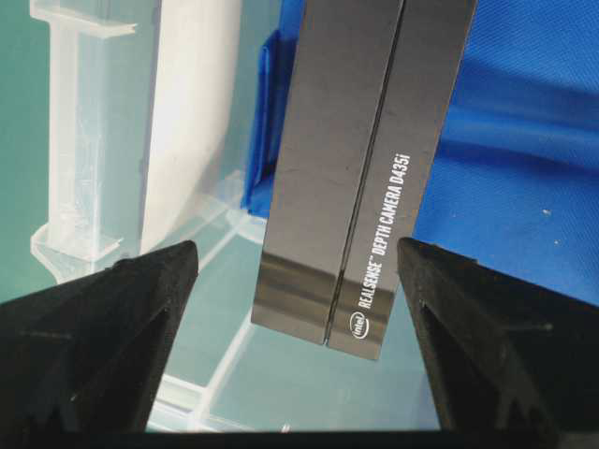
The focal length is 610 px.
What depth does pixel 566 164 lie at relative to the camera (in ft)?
0.89

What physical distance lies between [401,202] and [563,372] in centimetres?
12.8

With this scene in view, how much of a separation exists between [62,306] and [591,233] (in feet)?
0.81

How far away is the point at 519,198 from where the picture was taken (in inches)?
11.07

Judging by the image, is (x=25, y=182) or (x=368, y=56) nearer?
(x=368, y=56)

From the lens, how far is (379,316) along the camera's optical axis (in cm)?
22.6

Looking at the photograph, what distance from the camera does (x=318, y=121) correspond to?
203mm

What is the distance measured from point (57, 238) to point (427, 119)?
128 millimetres

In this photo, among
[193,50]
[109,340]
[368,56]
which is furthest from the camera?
[193,50]

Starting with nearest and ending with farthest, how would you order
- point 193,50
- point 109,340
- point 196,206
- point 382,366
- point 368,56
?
point 109,340, point 368,56, point 193,50, point 196,206, point 382,366

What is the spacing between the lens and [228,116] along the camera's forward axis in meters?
0.26

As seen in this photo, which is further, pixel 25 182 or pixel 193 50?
pixel 25 182

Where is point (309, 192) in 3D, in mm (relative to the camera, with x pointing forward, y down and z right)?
(214, -14, 5)

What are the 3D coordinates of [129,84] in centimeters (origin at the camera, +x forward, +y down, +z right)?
(19.1, -4.7, -5.2)

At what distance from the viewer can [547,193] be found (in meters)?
0.28

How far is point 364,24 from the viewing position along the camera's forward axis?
0.612 ft

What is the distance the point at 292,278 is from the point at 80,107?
0.10 m

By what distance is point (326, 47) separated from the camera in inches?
7.57

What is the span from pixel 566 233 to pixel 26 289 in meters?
0.37

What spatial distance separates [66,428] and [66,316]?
0.02m

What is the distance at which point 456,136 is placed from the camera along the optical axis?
0.28m

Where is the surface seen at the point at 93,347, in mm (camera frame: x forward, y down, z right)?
(103, 20, -34)

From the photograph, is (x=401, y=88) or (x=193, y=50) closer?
(x=401, y=88)
